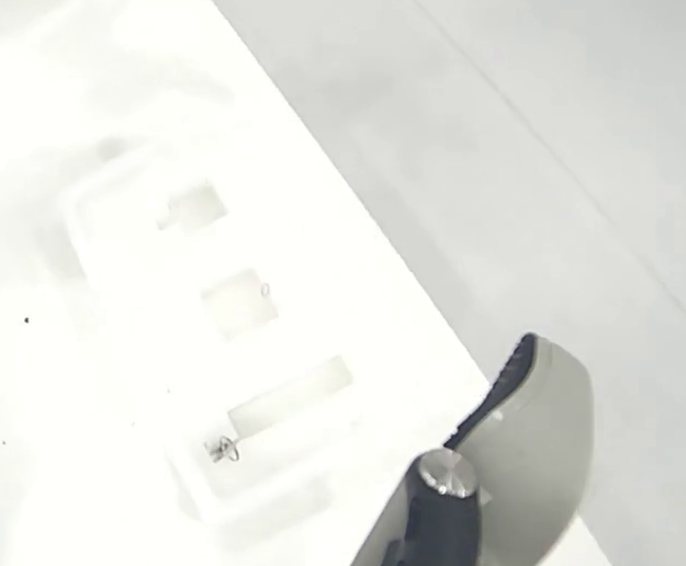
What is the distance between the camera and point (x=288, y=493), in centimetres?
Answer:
39.9 centimetres
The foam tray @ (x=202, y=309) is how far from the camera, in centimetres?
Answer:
40.6 centimetres
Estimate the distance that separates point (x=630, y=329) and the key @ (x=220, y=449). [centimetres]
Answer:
101.1 centimetres
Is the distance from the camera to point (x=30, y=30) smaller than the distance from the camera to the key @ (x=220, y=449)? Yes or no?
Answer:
no
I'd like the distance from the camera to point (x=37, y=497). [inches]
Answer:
14.2 inches
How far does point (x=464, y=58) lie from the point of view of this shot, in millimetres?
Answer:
1309 millimetres
